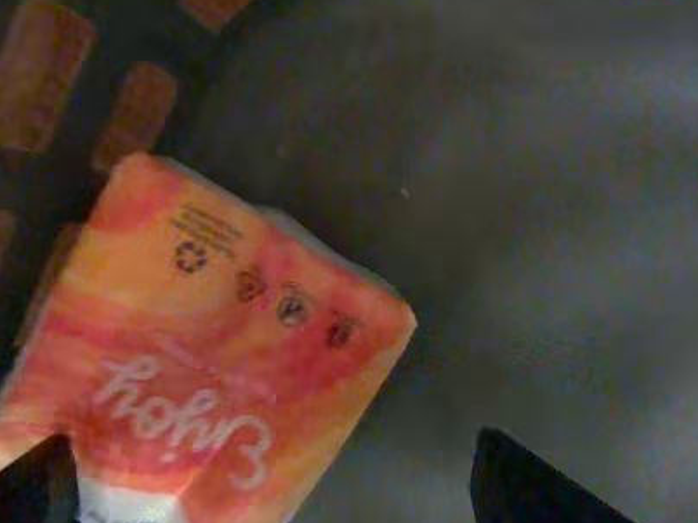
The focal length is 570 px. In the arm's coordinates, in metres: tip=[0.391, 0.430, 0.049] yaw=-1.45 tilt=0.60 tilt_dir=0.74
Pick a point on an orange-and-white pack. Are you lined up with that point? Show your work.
Orange-and-white pack: pixel (207, 350)
Spot straight below the gripper: (274, 463)
Error right in the picture: about -0.007 m
Error up in the picture: about 0.020 m
Picture right, in the arm's axes = (cos(yaw), sin(yaw)) = (cos(-1.45), sin(-1.45)) = (0.121, -0.993)
Picture up, in the arm's axes = (-sin(yaw), cos(yaw)) = (0.993, 0.121)
Move = error right * picture right + error up * picture up = -0.007 * (0.121, -0.993) + 0.020 * (0.993, 0.121) = (0.019, 0.009) m
New position = tip + move = (0.391, 0.430) + (0.019, 0.009) = (0.410, 0.439) m
Distance to move = sqrt(0.019^2 + 0.009^2) = 0.021 m
Lined up (within 0.02 m)? 0.021 >= 0.02, so no
